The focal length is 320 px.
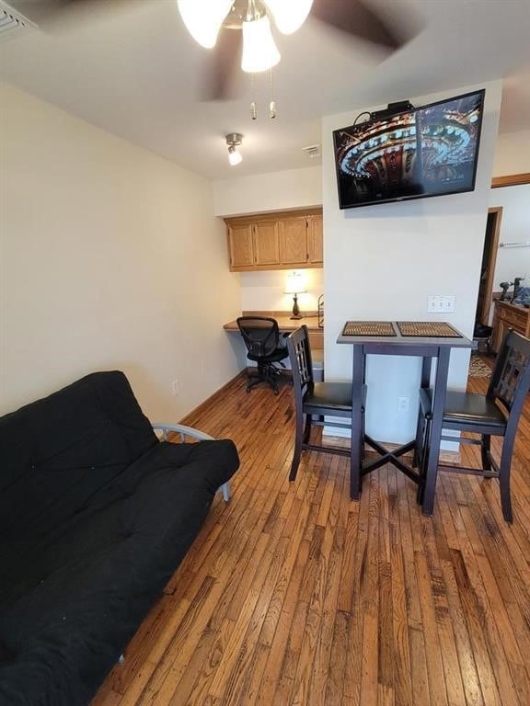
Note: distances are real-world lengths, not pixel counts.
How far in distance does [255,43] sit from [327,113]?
133cm

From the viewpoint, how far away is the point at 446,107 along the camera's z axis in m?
1.66

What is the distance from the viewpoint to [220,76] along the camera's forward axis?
64.5 inches

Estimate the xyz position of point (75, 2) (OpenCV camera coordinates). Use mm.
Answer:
(-631, -1171, 1063)

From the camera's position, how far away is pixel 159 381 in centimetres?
288

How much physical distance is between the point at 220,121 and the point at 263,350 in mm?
2234

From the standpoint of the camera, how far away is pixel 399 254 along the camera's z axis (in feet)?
7.48

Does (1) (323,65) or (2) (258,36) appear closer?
(2) (258,36)

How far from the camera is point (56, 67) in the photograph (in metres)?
1.55

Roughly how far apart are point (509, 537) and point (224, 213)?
12.4ft

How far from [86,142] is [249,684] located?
300cm

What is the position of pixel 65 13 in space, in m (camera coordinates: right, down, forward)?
(-0.71, -1.21, 1.14)

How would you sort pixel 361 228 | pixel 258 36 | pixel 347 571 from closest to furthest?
pixel 258 36 < pixel 347 571 < pixel 361 228

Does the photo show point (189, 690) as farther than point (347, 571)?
No

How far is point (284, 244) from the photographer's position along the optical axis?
3838 mm

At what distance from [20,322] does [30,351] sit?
0.57 ft

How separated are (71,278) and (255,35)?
166cm

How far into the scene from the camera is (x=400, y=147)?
182cm

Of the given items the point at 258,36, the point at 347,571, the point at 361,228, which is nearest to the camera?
the point at 258,36

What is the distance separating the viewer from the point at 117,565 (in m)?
1.22

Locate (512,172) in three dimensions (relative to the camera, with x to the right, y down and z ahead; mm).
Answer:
(1974, -1444, 2547)

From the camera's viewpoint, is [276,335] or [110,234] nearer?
[110,234]

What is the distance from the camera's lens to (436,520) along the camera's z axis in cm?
189
